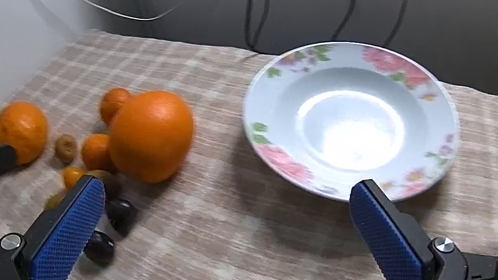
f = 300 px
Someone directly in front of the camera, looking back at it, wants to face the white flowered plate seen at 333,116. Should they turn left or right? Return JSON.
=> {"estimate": "left"}
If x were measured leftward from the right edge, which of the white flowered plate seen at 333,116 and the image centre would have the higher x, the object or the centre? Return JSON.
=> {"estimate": "the centre"}
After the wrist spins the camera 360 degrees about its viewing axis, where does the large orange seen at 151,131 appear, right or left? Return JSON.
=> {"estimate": "left"}
